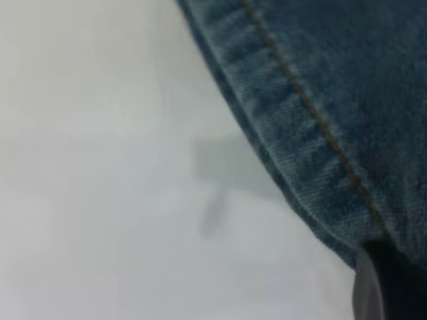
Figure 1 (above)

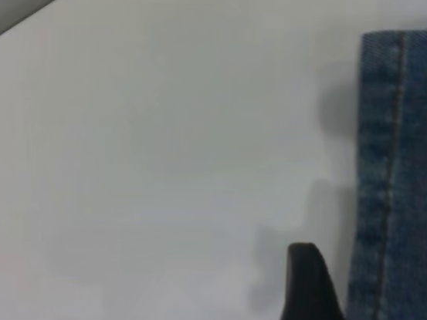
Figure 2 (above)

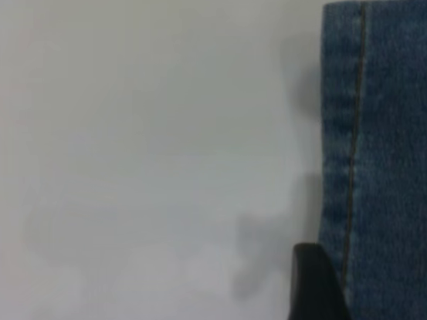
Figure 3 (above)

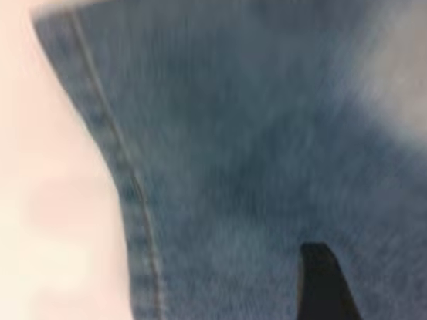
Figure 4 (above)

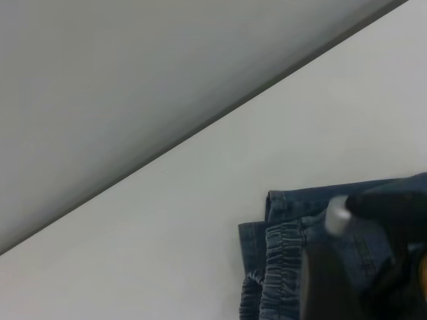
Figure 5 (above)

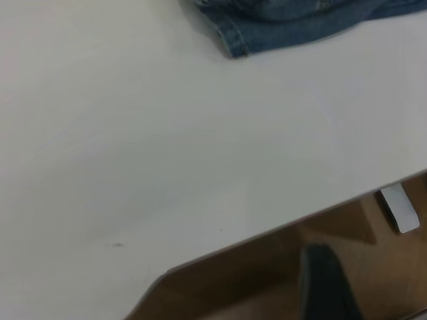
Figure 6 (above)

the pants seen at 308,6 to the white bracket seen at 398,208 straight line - 39 inches
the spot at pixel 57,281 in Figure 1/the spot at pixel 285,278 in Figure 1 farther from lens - The spot at pixel 57,281 in Figure 1
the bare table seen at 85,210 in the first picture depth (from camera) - 10 inches
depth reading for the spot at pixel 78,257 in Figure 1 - 11 inches
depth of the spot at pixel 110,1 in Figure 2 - 10 inches
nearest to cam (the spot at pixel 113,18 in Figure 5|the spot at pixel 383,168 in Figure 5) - The spot at pixel 113,18 in Figure 5
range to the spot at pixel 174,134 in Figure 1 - 9 inches
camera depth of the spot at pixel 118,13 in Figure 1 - 9 inches
